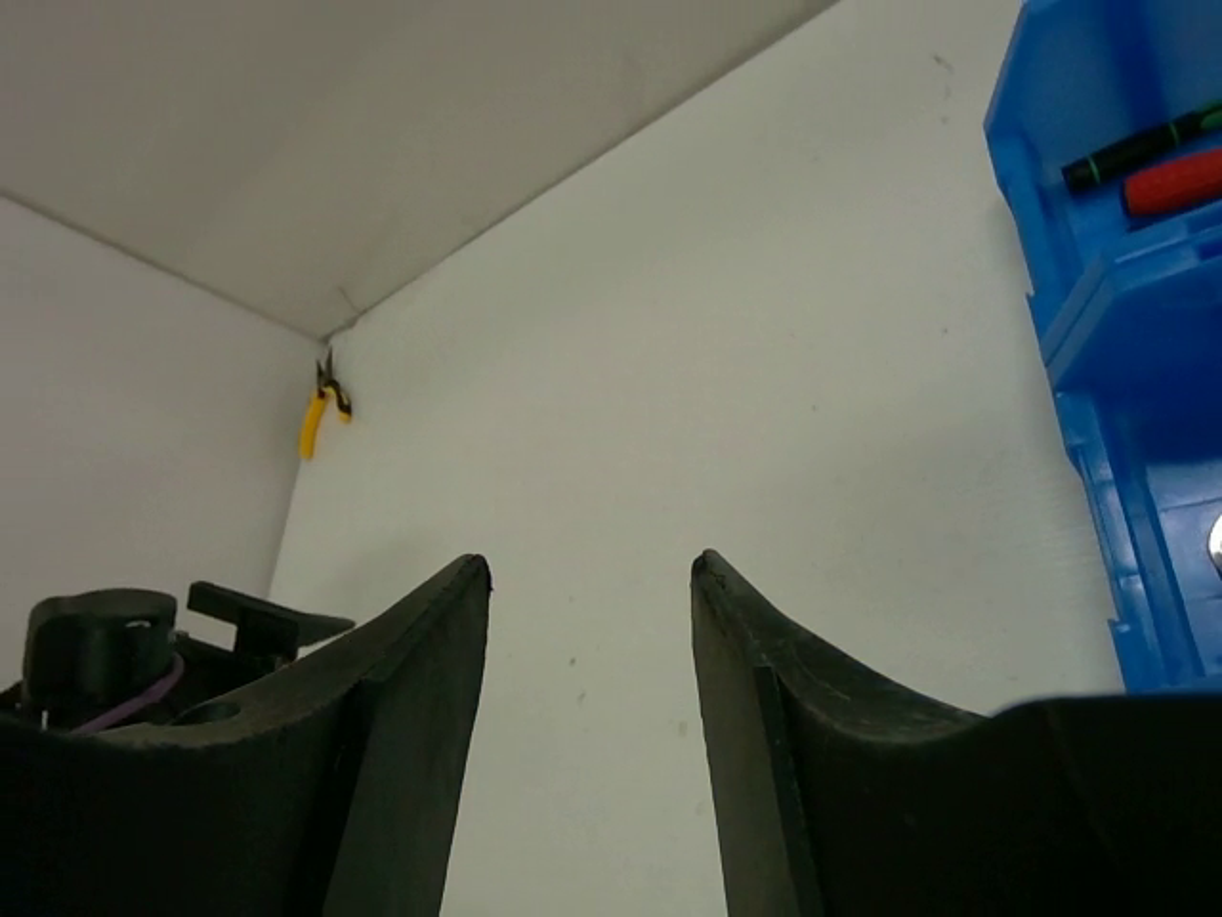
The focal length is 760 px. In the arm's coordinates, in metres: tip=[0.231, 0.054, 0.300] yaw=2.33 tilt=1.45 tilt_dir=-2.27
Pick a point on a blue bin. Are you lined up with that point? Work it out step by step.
Blue bin: at (1127, 291)
Spot straight below the gripper: (1032, 744)
Offset right in the picture ≈ 0.099 m
Offset up in the picture ≈ 0.122 m
Picture right, in the arm's axes = (cos(yaw), sin(yaw)) = (cos(2.33), sin(2.33)) = (-0.688, 0.725)
Picture up, in the arm's axes = (-sin(yaw), cos(yaw)) = (-0.725, -0.688)
Move = offset right · picture right + offset up · picture up = 0.099 · (-0.688, 0.725) + 0.122 · (-0.725, -0.688) = (-0.157, -0.012) m
Target = tip + move = (0.231, 0.054) + (-0.157, -0.012) = (0.074, 0.042) m
Distance to move = √((-0.157)² + (-0.012)²) = 0.157 m
Lined up (within 0.02 m)? 0.157 ≥ 0.02, so no
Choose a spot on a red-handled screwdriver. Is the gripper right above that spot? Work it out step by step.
Red-handled screwdriver: at (1186, 182)
Spot straight below the gripper: (1032, 744)
Offset right in the picture ≈ 0.136 m
Offset up in the picture ≈ 0.221 m
Picture right, in the arm's axes = (cos(yaw), sin(yaw)) = (cos(2.33), sin(2.33)) = (-0.688, 0.725)
Picture up, in the arm's axes = (-sin(yaw), cos(yaw)) = (-0.725, -0.688)
Move = offset right · picture right + offset up · picture up = 0.136 · (-0.688, 0.725) + 0.221 · (-0.725, -0.688) = (-0.254, -0.053) m
Target = tip + move = (0.231, 0.054) + (-0.254, -0.053) = (-0.023, 0.001) m
Distance to move = √((-0.254)² + (-0.053)²) = 0.259 m
Lined up (within 0.02 m)? 0.259 ≥ 0.02, so no
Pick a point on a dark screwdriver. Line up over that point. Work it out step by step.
Dark screwdriver: at (1110, 163)
Spot straight below the gripper: (1032, 744)
Offset right in the picture ≈ 0.115 m
Offset up in the picture ≈ 0.252 m
Picture right, in the arm's axes = (cos(yaw), sin(yaw)) = (cos(2.33), sin(2.33)) = (-0.688, 0.725)
Picture up, in the arm's axes = (-sin(yaw), cos(yaw)) = (-0.725, -0.688)
Move = offset right · picture right + offset up · picture up = 0.115 · (-0.688, 0.725) + 0.252 · (-0.725, -0.688) = (-0.262, -0.090) m
Target = tip + move = (0.231, 0.054) + (-0.262, -0.090) = (-0.031, -0.036) m
Distance to move = √((-0.262)² + (-0.090)²) = 0.277 m
Lined up to begin with (within 0.02 m)? 0.277 ≥ 0.02, so no
